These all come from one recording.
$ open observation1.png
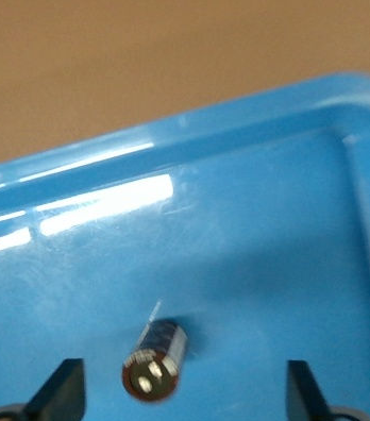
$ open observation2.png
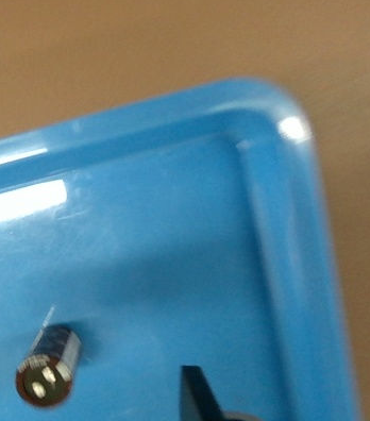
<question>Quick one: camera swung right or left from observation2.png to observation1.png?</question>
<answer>Left.</answer>
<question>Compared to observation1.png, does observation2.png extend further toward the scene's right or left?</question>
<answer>Right.</answer>
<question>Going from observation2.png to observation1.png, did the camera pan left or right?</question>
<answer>Left.</answer>
